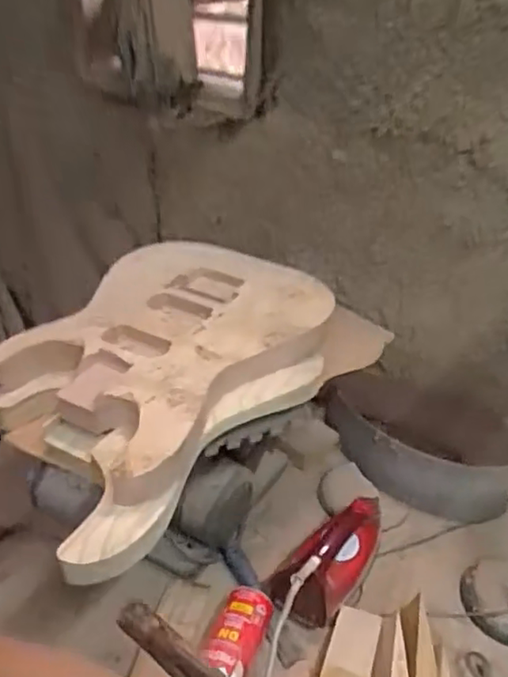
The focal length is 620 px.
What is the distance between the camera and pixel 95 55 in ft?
3.811

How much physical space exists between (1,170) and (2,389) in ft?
2.817

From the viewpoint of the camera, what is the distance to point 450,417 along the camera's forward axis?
3.450 ft

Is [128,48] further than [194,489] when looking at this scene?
Yes

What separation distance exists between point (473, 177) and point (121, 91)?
1.954ft

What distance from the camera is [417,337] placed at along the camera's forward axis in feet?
3.657

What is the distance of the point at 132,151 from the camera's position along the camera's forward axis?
48.03 inches

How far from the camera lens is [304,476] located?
1.043 meters

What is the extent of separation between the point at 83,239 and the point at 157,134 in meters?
0.369

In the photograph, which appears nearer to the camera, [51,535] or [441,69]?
[441,69]

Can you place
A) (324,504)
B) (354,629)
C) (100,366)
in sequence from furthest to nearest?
1. (324,504)
2. (354,629)
3. (100,366)

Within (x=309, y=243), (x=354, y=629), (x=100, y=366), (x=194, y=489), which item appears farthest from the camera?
(x=309, y=243)

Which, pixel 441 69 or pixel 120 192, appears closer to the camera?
pixel 441 69

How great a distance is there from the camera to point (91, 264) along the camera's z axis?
1.468m

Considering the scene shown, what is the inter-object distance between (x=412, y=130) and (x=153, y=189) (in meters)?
0.500

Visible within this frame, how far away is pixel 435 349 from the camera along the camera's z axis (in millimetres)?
1100

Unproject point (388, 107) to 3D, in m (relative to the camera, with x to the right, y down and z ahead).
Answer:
(0.197, -0.326, 1.001)

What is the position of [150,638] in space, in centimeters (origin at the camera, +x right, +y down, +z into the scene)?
(-4.0, 11.7, 22.5)

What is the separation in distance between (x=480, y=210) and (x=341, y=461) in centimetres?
44.1

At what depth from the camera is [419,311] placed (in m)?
1.106

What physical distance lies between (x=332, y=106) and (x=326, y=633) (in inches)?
30.58

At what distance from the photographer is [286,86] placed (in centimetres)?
104.7

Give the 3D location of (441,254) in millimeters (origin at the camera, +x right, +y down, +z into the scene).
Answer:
(304, -125, 1063)
